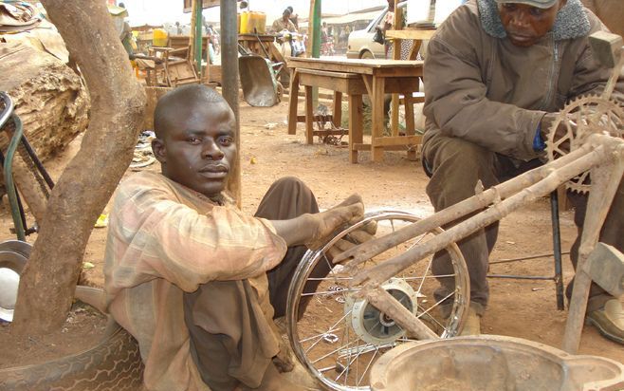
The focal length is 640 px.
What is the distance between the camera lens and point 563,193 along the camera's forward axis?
16.1ft

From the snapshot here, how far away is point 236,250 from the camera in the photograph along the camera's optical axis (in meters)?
1.79

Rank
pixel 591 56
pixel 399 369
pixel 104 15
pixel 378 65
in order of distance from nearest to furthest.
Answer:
pixel 399 369 → pixel 104 15 → pixel 591 56 → pixel 378 65

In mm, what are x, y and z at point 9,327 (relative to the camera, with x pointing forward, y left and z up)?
(2543, 1194, -523)

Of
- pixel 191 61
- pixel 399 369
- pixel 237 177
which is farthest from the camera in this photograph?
pixel 191 61

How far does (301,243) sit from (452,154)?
41.8 inches

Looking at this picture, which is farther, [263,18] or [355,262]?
[263,18]

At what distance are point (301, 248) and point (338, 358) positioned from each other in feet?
1.93

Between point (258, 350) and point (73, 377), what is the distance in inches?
25.8

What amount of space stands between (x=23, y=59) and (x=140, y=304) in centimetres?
394

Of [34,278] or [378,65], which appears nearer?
[34,278]

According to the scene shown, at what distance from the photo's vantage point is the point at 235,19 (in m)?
3.97

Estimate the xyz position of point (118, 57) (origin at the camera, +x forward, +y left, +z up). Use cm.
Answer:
(239, 72, 51)

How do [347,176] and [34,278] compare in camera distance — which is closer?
[34,278]

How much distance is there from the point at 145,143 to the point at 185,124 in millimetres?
5822

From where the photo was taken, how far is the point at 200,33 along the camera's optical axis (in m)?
14.4

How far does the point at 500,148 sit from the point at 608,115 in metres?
0.61

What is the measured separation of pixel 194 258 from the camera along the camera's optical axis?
1743 millimetres

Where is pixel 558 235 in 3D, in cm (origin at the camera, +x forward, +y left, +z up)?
(289, -110, -18)

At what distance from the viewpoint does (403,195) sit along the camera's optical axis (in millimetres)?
5711

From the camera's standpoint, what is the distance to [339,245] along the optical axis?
227cm

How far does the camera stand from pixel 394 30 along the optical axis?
768 cm

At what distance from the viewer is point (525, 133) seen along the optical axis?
2.67 m
